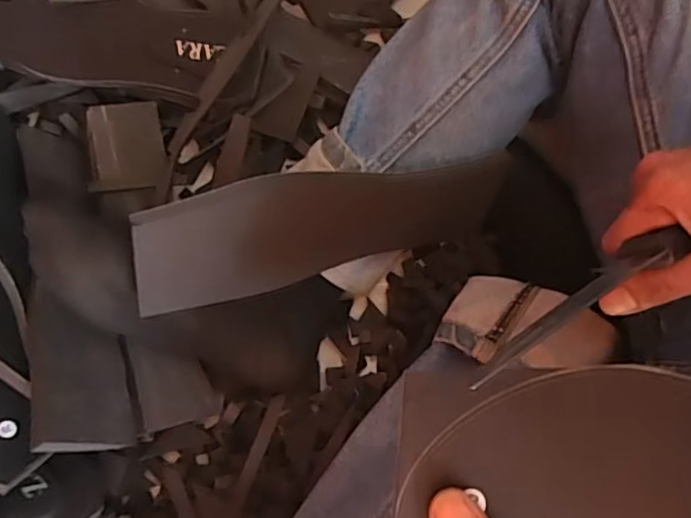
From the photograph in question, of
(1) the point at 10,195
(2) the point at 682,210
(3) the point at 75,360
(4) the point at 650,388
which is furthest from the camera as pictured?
(1) the point at 10,195

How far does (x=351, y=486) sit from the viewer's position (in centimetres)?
36.9

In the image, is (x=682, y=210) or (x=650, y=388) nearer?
(x=650, y=388)

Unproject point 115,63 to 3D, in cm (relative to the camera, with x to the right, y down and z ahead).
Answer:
(-19.2, -16.3, 49.9)

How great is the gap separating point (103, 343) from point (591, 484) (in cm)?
33.5

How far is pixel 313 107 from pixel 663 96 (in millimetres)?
268

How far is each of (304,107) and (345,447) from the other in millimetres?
281

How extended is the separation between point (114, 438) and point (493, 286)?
278mm

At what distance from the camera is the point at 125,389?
0.413 metres

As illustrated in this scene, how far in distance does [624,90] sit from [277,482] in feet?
1.156

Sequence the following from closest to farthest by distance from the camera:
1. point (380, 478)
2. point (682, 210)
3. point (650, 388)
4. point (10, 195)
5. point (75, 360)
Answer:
point (650, 388), point (682, 210), point (380, 478), point (75, 360), point (10, 195)

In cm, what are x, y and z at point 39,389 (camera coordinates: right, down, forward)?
(-19.1, 8.2, 37.3)

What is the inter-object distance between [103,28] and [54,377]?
0.954 ft

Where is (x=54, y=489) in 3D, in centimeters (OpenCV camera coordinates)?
(-18.8, 15.0, 38.6)

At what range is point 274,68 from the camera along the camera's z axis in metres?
0.510

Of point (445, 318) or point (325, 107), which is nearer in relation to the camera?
point (445, 318)

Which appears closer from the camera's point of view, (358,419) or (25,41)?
(358,419)

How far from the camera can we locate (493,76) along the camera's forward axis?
1.338 feet

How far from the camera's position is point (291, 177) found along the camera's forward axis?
0.350 m

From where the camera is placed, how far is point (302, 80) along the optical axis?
1.658ft

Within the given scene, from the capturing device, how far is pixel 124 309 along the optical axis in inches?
16.40

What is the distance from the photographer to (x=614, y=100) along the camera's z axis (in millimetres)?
396

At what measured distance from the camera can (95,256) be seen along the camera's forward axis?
0.400m
